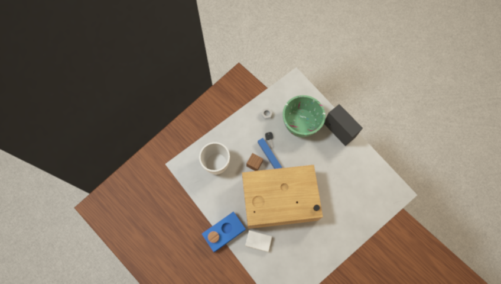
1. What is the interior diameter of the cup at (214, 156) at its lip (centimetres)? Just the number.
6.7
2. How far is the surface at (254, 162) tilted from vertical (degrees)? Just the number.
90
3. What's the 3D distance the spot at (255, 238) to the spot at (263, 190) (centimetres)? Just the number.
11.9
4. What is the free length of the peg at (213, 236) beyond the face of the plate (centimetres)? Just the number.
1.2
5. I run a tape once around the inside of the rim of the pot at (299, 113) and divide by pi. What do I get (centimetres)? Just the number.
9.7
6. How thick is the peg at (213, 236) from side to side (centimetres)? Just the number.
2.5
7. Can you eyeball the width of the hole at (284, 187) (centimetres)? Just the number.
1.9
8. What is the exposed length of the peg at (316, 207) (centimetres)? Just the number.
0.9
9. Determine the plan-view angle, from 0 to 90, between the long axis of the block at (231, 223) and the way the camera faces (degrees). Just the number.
54
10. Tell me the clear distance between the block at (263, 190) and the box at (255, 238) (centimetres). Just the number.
0.5
